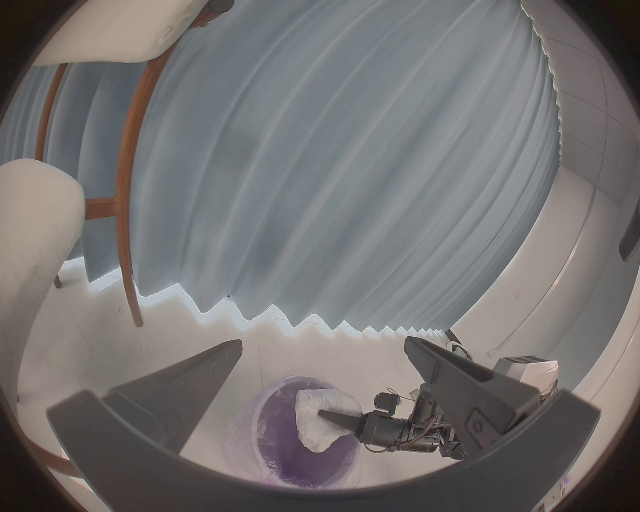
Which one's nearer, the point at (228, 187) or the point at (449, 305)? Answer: point at (228, 187)
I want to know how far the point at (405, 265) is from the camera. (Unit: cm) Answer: 72.9
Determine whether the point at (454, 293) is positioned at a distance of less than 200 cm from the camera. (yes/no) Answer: yes
